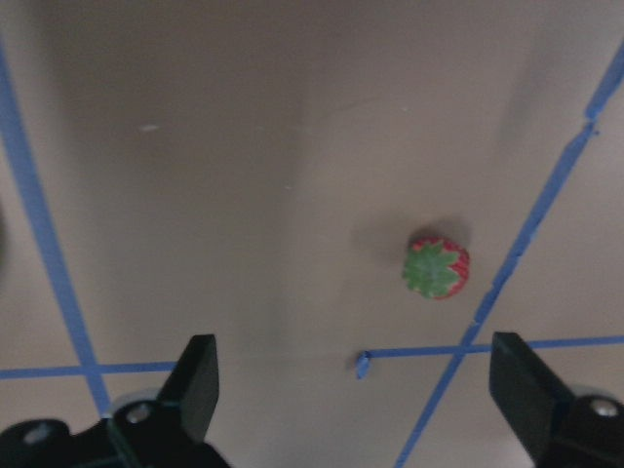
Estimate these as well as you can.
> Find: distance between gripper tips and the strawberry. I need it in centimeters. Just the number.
7.5
